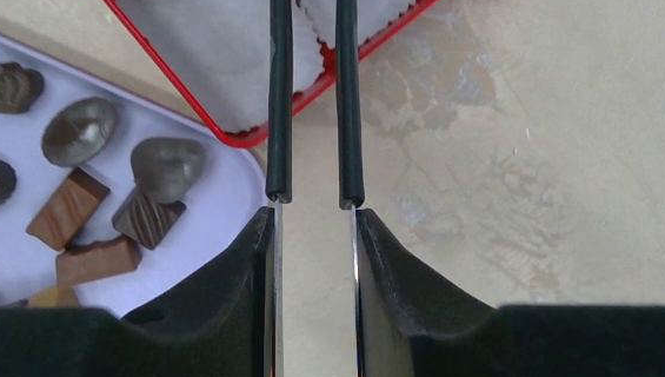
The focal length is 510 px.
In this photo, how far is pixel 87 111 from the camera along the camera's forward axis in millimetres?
223

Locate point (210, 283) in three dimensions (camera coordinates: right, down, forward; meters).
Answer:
(-0.021, 0.016, 0.090)

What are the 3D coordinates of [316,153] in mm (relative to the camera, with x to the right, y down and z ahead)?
(-9, -19, 271)

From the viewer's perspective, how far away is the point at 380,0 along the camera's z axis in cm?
24.9

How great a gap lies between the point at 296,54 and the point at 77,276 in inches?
5.71

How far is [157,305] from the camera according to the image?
8.0 centimetres

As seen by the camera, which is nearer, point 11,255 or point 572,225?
point 11,255

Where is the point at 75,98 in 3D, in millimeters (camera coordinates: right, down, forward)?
(-120, -42, 235)

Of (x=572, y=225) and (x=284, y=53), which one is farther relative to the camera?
(x=572, y=225)

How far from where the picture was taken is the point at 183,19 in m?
0.237

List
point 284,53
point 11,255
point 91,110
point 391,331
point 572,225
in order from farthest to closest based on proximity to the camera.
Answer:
point 572,225 > point 11,255 > point 91,110 > point 284,53 > point 391,331

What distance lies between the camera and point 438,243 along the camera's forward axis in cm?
30.0

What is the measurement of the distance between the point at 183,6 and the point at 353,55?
13.6cm

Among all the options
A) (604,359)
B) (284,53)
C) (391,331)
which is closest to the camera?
(604,359)

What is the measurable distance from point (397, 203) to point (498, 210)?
6.4cm

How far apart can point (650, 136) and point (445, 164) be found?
0.139m

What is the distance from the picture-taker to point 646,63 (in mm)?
307

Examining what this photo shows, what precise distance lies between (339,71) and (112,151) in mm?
153

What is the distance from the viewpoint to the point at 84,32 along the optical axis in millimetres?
232

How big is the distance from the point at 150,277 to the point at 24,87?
0.108 m

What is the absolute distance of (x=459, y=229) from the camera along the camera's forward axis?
0.302 m

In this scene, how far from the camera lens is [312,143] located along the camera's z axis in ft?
0.885

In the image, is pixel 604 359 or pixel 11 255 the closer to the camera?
pixel 604 359
